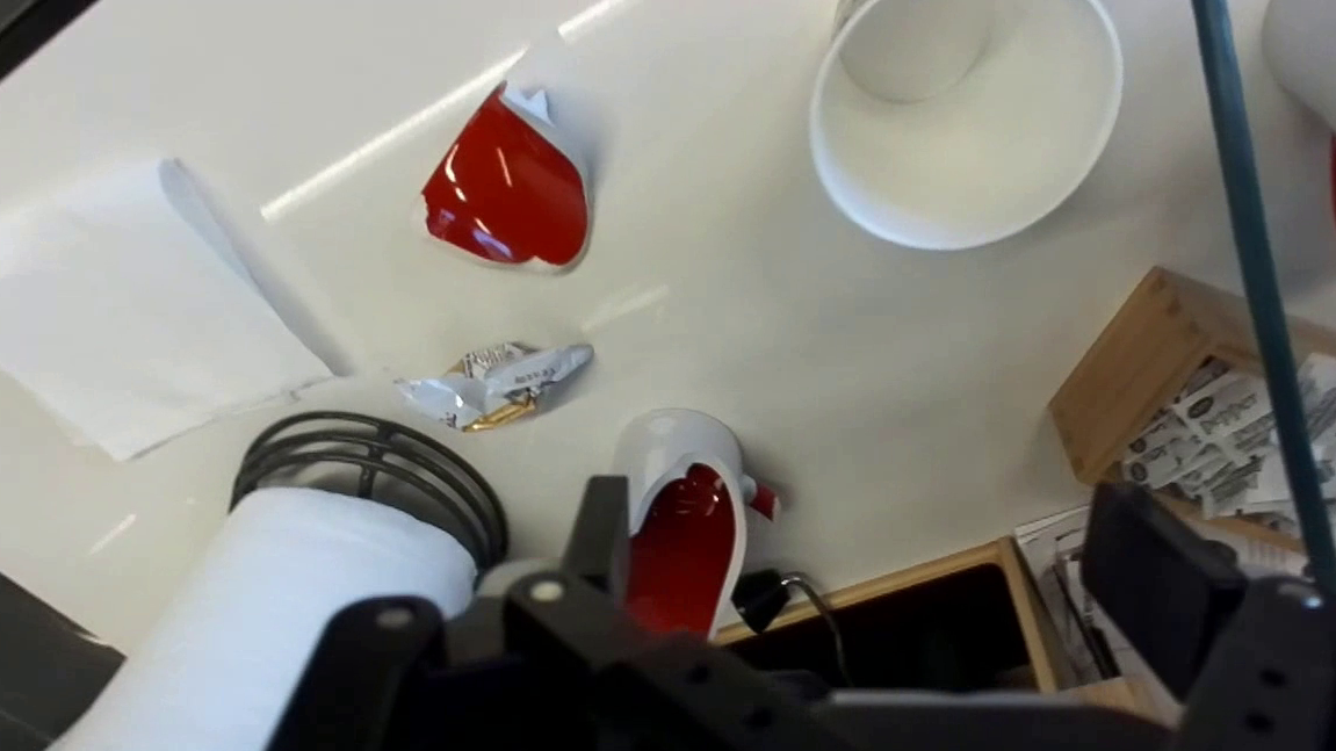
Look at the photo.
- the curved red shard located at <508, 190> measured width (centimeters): 6.6
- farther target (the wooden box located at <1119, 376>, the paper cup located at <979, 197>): wooden box
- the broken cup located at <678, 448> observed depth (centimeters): 43.7
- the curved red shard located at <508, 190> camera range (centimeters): 37.0
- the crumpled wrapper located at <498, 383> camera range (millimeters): 413
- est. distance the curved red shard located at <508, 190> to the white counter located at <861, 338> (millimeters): 186
